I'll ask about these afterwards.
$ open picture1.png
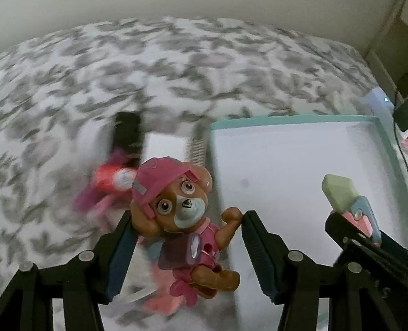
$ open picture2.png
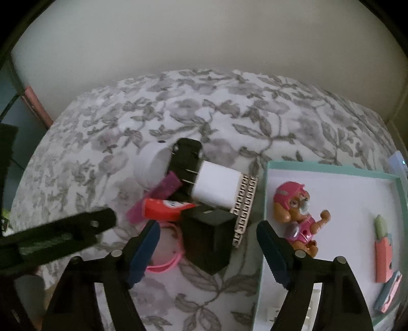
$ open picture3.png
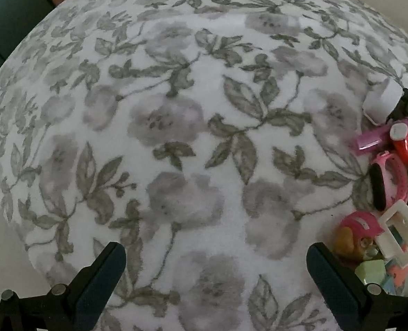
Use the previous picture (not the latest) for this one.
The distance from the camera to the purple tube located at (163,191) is six inches.
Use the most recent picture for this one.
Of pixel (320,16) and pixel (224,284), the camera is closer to pixel (224,284).
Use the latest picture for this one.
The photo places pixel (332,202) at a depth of six inches.
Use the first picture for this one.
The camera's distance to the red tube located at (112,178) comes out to seven inches.
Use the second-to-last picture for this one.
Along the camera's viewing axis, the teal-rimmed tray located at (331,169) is six inches out.
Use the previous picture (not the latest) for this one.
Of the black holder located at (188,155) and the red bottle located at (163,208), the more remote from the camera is the black holder.
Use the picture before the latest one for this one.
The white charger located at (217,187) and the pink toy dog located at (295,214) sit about three inches from each other.
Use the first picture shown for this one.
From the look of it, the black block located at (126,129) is eight inches from the camera.
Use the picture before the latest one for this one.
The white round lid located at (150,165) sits six inches from the camera.
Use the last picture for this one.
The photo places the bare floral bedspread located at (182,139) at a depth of seven inches.
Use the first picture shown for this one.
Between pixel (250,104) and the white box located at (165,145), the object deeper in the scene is pixel (250,104).
